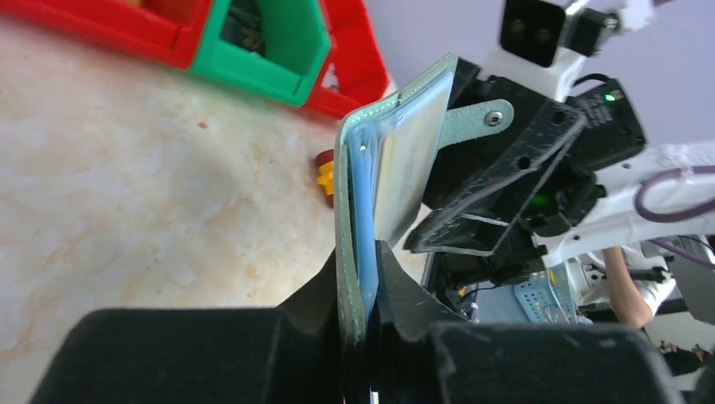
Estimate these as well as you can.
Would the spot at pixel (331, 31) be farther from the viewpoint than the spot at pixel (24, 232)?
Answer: yep
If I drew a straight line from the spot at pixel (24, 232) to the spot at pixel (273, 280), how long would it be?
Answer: Looks like 0.162 metres.
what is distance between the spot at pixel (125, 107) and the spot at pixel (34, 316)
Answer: They're about 0.141 metres apart.
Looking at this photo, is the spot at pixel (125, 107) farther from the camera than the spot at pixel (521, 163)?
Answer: yep
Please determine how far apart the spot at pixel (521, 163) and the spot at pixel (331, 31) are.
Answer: I'd say 0.382 metres.
